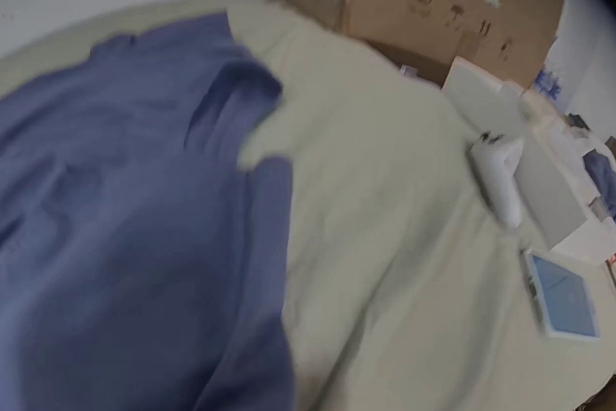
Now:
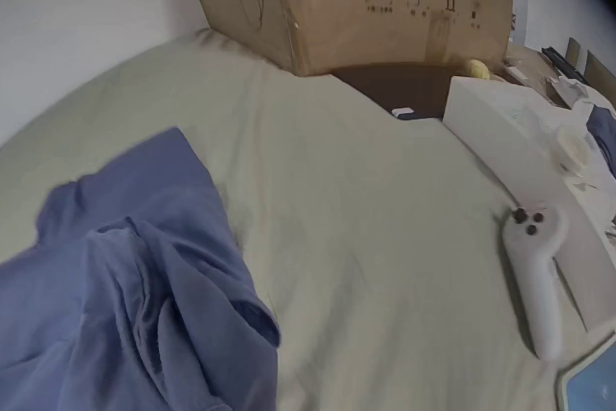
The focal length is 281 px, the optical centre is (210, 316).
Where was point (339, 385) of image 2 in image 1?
[313, 153]
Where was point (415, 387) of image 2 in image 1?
[379, 177]
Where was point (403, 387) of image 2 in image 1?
[368, 172]
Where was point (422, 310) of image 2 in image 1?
[388, 144]
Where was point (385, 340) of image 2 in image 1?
[355, 145]
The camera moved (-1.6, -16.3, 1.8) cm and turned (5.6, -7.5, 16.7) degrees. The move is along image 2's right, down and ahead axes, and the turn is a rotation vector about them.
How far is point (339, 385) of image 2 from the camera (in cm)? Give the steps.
In image 1: (313, 153)
Lens distortion: too large to triangulate
Depth by eye ≈ 15.8 cm
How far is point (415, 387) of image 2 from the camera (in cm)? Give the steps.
In image 1: (379, 177)
Lens distortion: too large to triangulate
Depth by eye ≈ 14.1 cm
